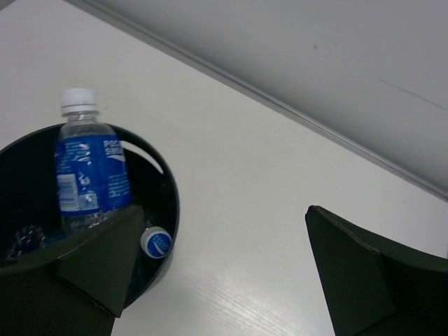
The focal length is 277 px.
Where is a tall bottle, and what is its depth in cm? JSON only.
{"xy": [87, 168], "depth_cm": 23.9}
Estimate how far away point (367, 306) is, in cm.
8.6
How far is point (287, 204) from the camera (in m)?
0.538
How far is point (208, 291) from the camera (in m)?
0.457
